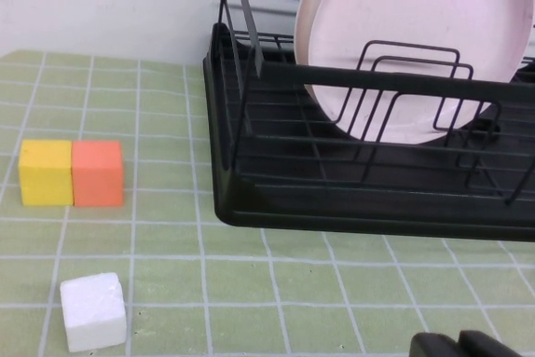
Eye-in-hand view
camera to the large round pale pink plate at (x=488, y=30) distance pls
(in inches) 19.6 in
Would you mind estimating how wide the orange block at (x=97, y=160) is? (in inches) 1.4 in
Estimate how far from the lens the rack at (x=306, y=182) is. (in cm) 42.3 cm
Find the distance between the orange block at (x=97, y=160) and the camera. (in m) 0.414 m
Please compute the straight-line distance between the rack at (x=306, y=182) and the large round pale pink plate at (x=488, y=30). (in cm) 23.2 cm
